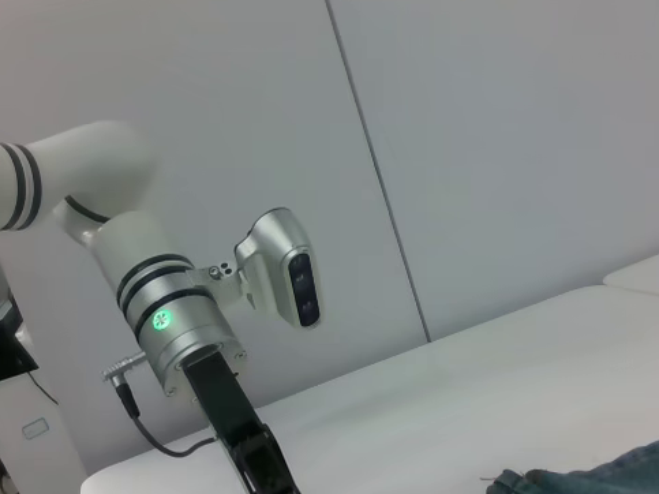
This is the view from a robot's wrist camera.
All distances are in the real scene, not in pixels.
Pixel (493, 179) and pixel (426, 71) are 0.141 metres apart.
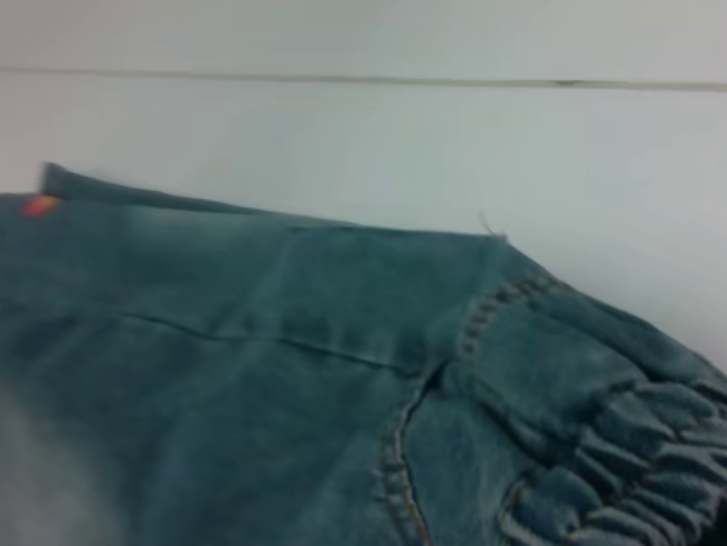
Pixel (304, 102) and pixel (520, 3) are 0.132 metres apart.
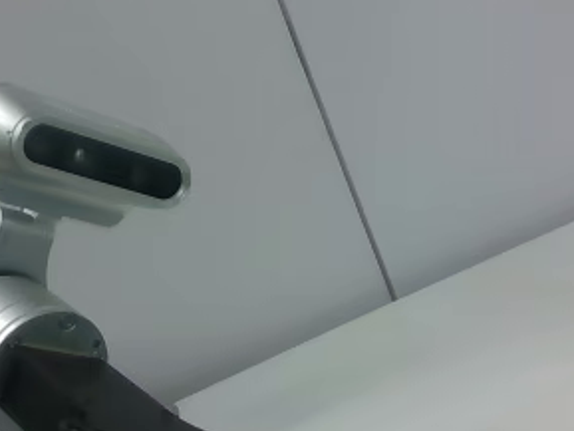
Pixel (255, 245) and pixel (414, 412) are 0.234 metres apart.
